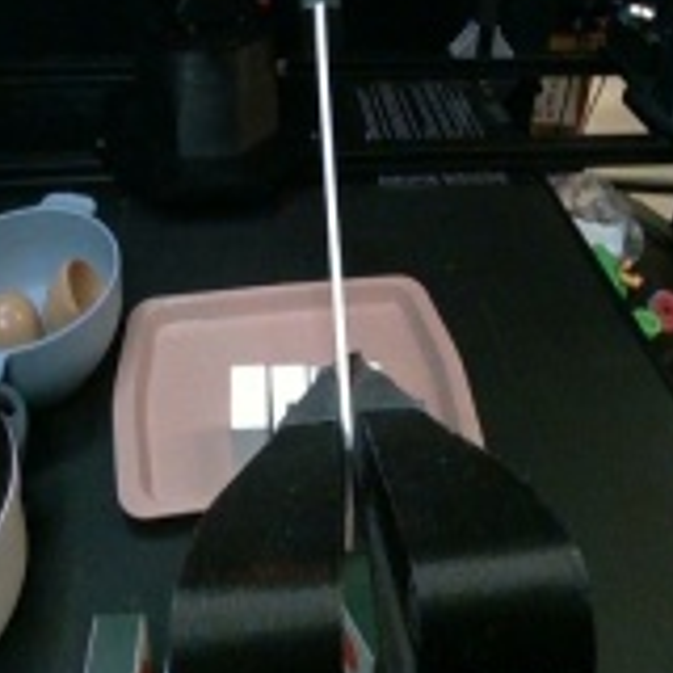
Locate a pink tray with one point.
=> [191, 422]
